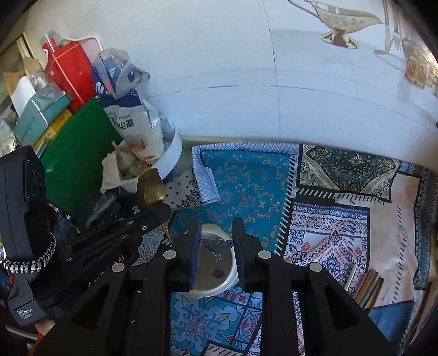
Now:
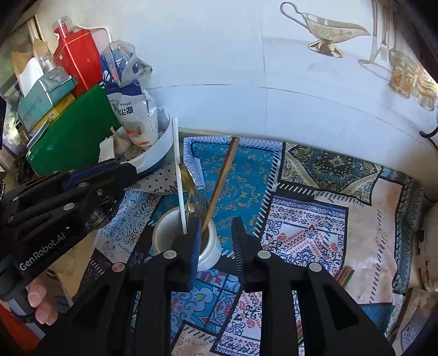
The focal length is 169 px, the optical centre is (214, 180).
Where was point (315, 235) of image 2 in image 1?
[339, 241]
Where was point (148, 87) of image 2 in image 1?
[148, 96]
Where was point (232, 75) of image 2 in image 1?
[239, 75]
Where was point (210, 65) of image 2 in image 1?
[214, 66]
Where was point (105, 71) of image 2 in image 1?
[98, 83]
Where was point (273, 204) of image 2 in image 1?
[294, 212]
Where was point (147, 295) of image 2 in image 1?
on the gripper
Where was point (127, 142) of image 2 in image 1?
[131, 156]
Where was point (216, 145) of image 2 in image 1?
[227, 151]
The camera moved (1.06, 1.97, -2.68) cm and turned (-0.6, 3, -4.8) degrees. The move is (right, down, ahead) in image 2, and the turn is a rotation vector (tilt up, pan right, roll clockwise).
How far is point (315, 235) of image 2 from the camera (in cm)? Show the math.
Match in image 1: (339, 241)
Lens distortion: too large to triangulate
Depth: about 25.6 cm
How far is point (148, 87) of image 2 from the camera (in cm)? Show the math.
Match in image 1: (148, 96)
Lens distortion: too large to triangulate
Depth: about 35.4 cm
